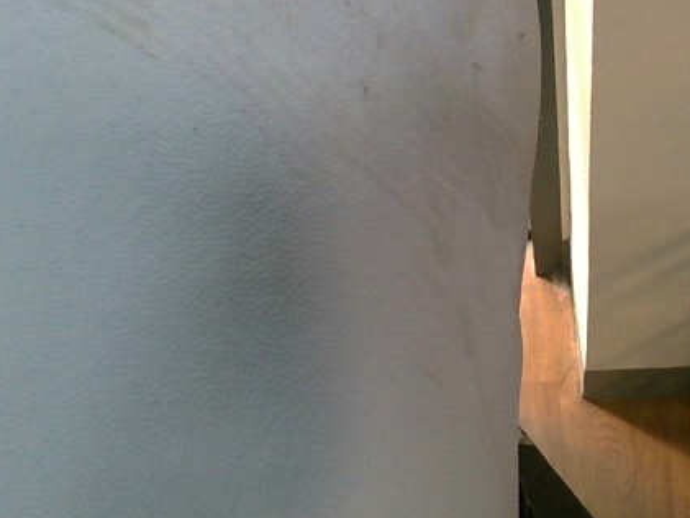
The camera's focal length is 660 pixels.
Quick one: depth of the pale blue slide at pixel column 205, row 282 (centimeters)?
It's 6.7 cm away.
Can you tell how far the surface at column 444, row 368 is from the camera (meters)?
Close to 0.068 m.
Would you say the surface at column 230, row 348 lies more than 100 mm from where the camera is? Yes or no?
no
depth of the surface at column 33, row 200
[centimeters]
I'd estimate 7.1 cm.
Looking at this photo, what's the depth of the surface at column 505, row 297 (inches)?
Around 2.9 in.
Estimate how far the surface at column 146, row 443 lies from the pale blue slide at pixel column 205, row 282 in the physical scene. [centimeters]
I'd say 1.7 cm.
